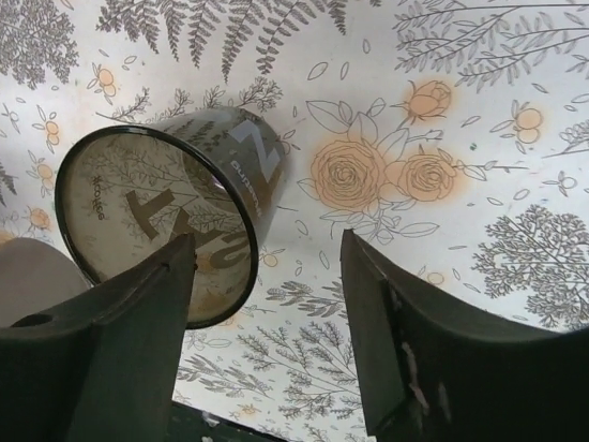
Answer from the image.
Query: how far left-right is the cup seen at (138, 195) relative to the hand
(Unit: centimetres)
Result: From here, 6.5 cm to the left.
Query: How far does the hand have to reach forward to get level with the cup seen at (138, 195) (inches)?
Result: Around 2.0 in forward.
